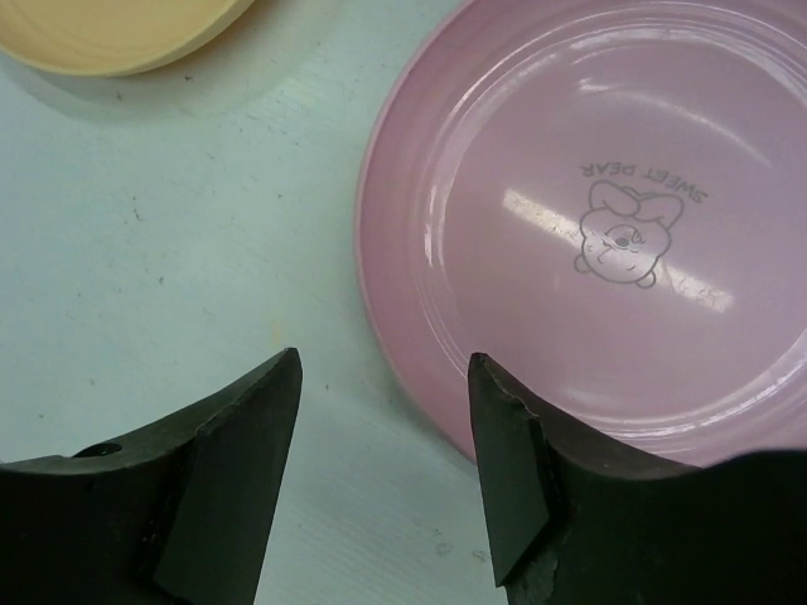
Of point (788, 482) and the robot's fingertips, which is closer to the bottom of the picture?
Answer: Point (788, 482).
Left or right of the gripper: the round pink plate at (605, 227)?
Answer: Right.
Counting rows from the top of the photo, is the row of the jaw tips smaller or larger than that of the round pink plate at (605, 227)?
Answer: Larger.
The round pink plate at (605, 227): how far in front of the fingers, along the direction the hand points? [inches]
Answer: 2.4 inches forward.
